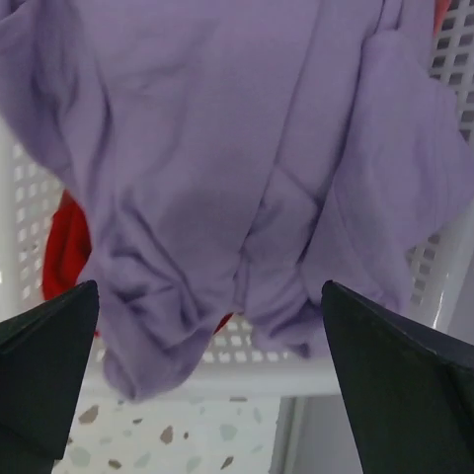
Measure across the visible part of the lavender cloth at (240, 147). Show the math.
Real size ~ 21.0 cm
Opposite edges: (73, 193), (450, 91)
Apparent size = sqrt((450 - 73)**2 + (193 - 91)**2) = 391 px
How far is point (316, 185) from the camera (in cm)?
18.4
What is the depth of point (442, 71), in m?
0.230
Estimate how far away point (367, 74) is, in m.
0.171
